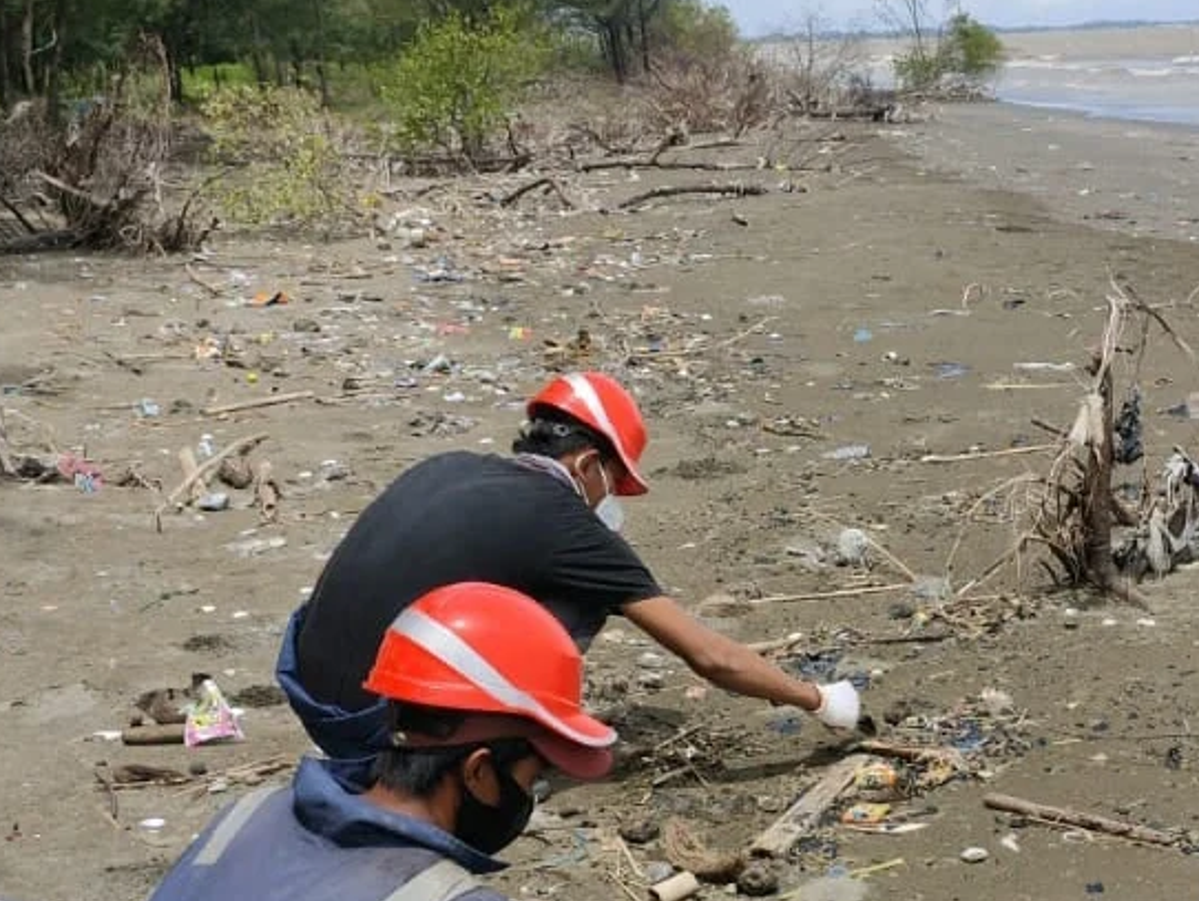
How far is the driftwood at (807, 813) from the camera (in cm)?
432.4
